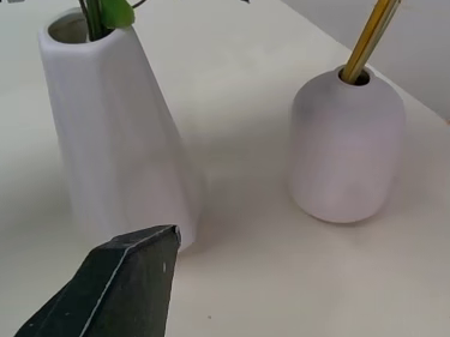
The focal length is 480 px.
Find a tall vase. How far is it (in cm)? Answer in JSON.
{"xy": [132, 176], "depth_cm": 24.7}
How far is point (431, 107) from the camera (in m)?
0.41
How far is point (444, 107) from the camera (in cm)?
41.0
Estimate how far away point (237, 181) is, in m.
0.34
